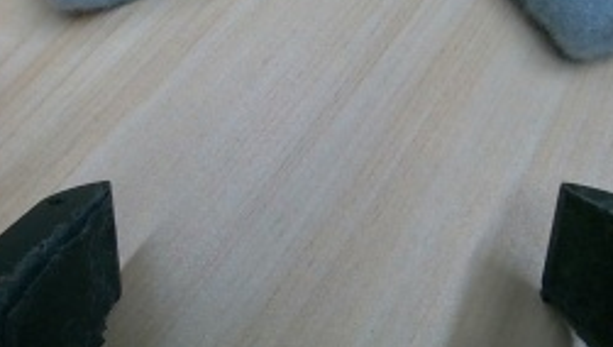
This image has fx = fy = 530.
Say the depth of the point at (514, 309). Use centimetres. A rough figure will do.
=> 10 cm
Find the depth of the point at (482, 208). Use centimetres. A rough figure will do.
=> 11 cm
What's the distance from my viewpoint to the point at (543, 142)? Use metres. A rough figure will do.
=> 0.12 m
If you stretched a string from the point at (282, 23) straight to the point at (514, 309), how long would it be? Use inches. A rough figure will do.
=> 3 in
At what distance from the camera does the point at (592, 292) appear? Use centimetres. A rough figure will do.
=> 8 cm
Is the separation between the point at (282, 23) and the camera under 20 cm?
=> Yes
